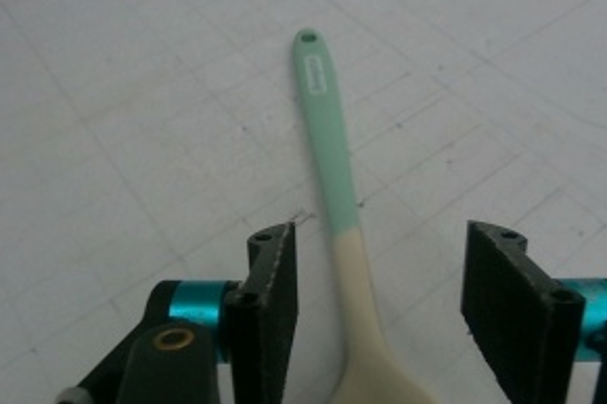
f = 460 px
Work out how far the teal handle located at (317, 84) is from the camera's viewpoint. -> 0.184 meters.
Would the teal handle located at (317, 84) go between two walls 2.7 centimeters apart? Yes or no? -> Yes.
